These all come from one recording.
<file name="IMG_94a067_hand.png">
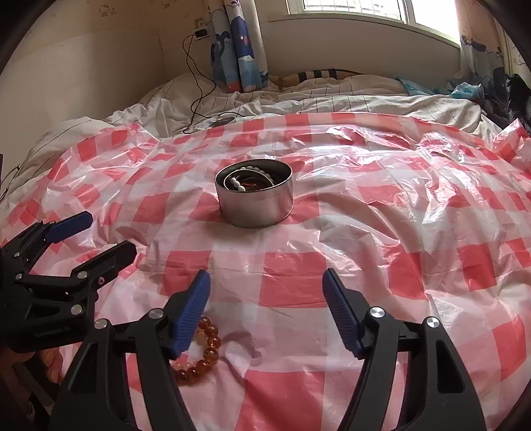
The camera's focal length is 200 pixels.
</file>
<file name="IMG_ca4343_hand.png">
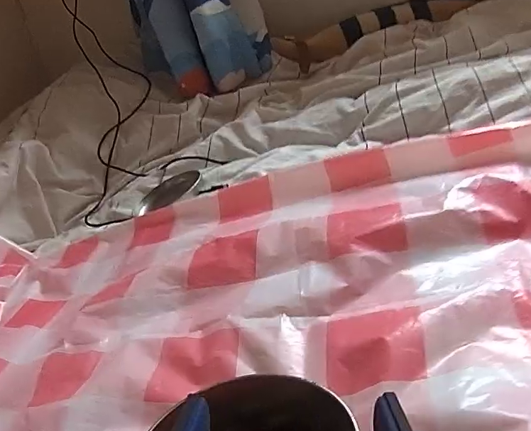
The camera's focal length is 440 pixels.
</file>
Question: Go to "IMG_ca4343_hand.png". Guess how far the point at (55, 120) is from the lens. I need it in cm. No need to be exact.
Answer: 71 cm.

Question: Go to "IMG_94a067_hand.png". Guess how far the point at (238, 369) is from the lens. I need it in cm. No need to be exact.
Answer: 12 cm.

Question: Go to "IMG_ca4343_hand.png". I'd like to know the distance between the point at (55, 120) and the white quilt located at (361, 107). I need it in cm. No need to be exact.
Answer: 52 cm.

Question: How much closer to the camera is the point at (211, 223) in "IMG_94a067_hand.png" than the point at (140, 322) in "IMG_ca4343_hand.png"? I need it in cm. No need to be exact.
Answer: 6 cm.

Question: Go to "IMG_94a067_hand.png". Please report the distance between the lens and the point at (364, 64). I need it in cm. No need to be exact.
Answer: 70 cm.

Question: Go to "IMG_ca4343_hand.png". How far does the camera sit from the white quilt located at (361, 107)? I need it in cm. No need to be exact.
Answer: 58 cm.

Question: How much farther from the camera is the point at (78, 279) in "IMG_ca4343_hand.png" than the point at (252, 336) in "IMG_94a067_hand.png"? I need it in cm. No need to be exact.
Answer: 30 cm.

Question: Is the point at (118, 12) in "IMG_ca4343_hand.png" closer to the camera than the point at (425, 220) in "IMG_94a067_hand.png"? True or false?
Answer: False.

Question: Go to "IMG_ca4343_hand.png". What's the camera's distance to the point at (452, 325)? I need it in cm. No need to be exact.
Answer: 22 cm.

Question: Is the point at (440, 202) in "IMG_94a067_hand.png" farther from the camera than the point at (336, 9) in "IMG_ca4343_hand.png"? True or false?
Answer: False.

